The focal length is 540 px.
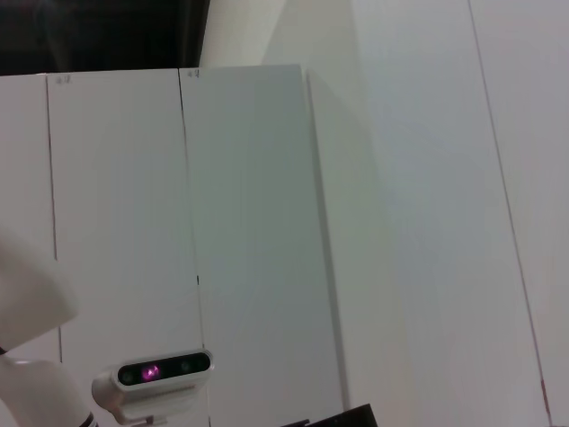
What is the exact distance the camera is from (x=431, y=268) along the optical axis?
0.96 meters

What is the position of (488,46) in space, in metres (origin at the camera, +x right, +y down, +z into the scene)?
(0.288, -0.236, 0.774)

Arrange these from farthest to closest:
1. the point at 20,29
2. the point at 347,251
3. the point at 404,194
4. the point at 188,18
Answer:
the point at 20,29 > the point at 188,18 > the point at 347,251 > the point at 404,194

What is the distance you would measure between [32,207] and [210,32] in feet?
5.58

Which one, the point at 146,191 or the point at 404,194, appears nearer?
the point at 404,194

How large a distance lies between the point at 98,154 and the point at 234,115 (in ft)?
1.25

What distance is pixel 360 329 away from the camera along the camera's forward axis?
4.300 feet

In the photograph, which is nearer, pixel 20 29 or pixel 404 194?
pixel 404 194

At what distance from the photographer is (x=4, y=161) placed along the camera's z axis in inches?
56.82

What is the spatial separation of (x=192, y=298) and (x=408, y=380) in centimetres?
61.4

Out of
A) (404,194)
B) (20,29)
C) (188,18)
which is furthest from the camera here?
(20,29)

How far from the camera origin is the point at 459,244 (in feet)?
2.88

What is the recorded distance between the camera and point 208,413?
1404mm

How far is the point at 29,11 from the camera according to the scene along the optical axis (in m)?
3.44

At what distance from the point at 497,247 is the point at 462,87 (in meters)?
0.25

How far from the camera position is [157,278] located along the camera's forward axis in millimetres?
1444

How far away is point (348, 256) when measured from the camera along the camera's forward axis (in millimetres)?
1356

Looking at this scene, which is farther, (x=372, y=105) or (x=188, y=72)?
(x=188, y=72)

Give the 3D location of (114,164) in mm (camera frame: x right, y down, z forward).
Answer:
(-458, -131, 1478)

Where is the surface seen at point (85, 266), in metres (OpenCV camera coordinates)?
(-0.517, 0.138, 1.431)

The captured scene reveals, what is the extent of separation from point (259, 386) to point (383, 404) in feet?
1.16

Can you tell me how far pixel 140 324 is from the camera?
1423 millimetres

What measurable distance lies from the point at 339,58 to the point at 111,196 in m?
0.69
